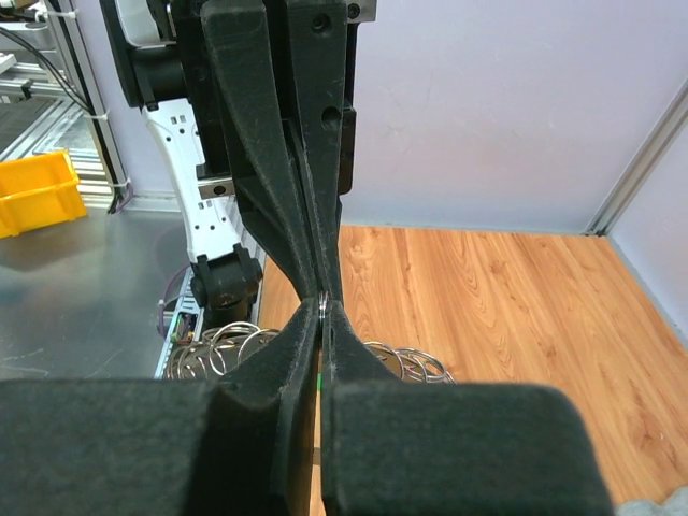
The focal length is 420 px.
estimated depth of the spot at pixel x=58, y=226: 29.6 inches.
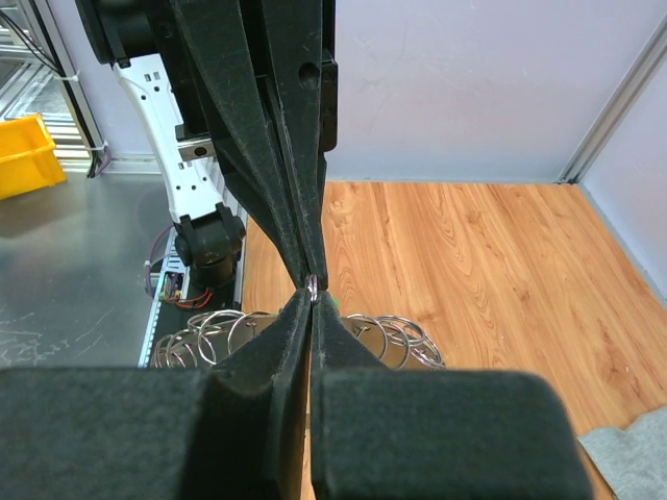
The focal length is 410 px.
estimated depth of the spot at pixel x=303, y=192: 5.9 inches.
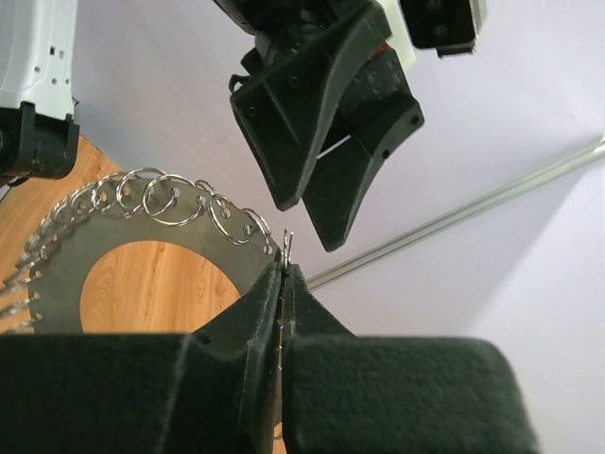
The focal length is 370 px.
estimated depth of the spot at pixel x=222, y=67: 26.5 inches.
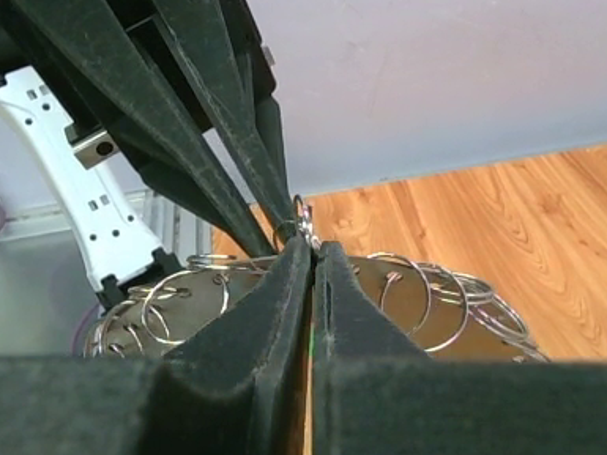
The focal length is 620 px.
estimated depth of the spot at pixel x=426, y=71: 31.7 inches.
